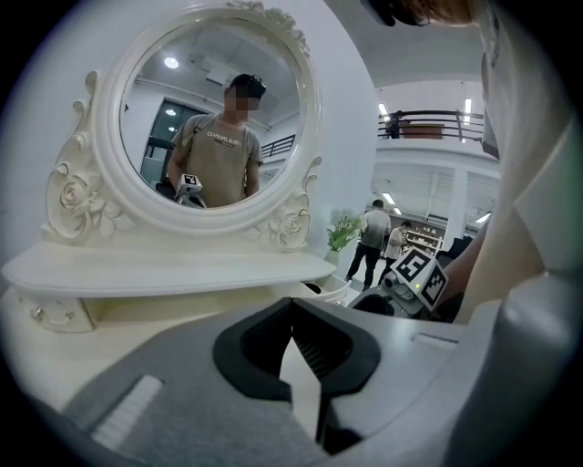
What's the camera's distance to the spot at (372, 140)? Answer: 0.724 metres
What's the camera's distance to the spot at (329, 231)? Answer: 0.492 metres
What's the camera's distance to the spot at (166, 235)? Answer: 0.210 metres
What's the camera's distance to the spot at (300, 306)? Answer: 0.090 metres
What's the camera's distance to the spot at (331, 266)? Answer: 0.411 metres
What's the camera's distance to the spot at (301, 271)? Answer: 0.328 metres
